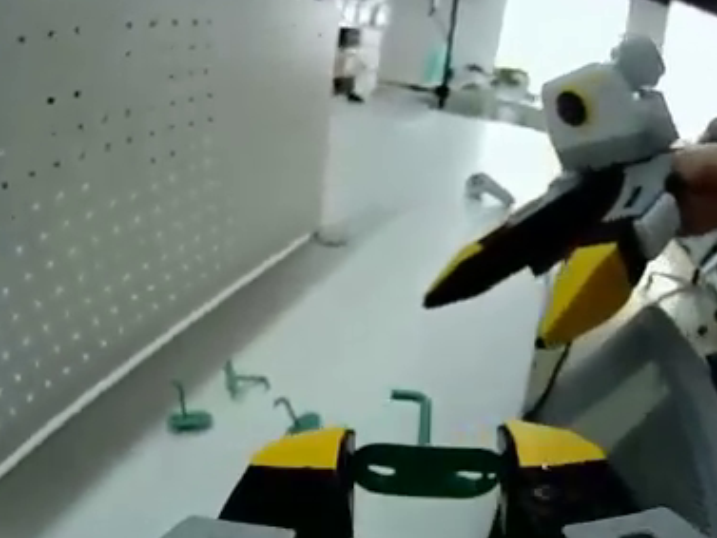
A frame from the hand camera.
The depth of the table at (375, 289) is 0.554 m.
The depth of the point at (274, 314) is 0.492 m.
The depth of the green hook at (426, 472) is 0.101 m.
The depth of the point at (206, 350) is 0.428 m.
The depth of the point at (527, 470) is 0.077 m.
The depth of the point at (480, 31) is 4.457 m.
